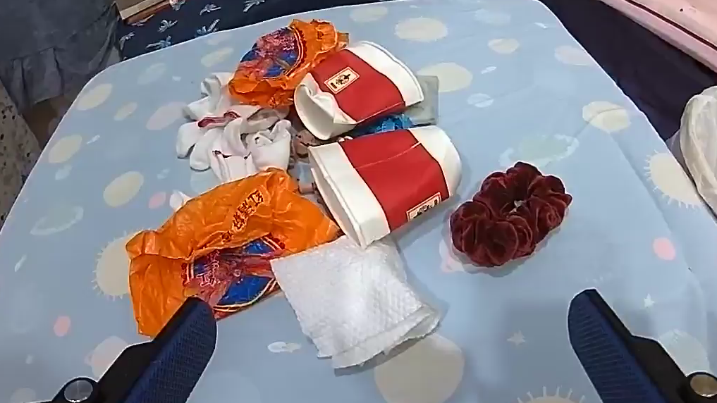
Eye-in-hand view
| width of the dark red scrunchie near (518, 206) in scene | 53 mm |
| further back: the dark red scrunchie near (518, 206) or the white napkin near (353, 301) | the dark red scrunchie |
